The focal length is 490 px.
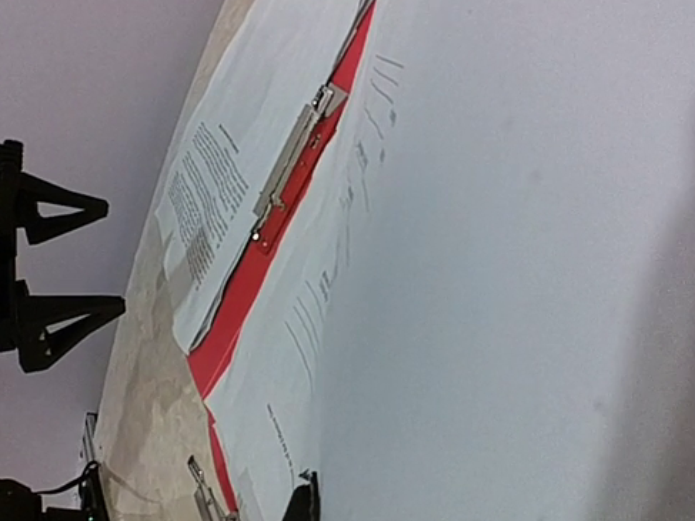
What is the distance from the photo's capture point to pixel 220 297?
0.958 ft

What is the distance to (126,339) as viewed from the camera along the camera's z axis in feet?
1.66

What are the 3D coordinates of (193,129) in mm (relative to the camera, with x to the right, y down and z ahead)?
(-140, -121, 420)

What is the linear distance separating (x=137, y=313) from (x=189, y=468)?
0.803 feet

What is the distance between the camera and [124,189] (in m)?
0.59

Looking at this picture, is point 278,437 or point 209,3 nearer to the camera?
point 278,437

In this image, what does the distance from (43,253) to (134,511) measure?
352mm

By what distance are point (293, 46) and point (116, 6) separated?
1.288 feet

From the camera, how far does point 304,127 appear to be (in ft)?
0.82

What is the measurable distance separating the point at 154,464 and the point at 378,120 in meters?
0.32

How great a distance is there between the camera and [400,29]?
0.631 feet

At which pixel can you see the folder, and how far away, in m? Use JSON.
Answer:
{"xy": [261, 277], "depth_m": 0.258}

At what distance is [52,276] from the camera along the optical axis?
0.56 metres

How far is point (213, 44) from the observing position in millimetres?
512

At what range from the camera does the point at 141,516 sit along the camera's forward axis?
1.175 ft

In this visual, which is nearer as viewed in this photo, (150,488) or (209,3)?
(150,488)

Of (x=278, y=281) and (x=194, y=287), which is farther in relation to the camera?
(x=194, y=287)

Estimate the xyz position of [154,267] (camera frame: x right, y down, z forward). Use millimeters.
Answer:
(-196, 8, 471)
